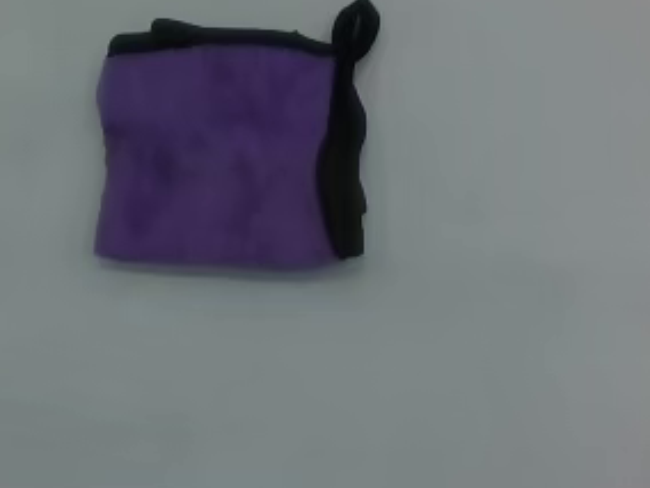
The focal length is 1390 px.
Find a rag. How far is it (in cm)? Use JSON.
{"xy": [218, 152], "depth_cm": 58.3}
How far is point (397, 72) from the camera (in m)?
0.61
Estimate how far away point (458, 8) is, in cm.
62.5
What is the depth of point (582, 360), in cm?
52.8
